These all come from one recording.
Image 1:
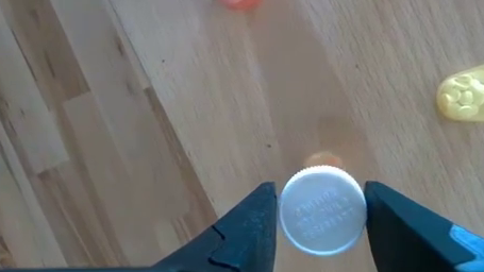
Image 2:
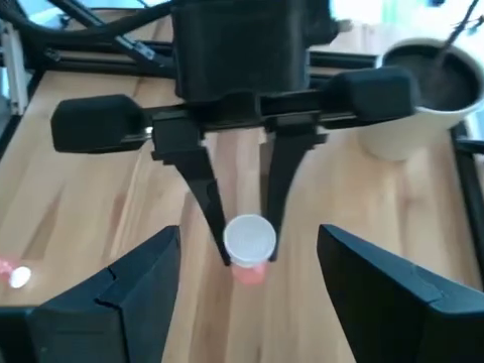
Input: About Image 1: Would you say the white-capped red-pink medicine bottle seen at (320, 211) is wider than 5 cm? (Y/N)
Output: N
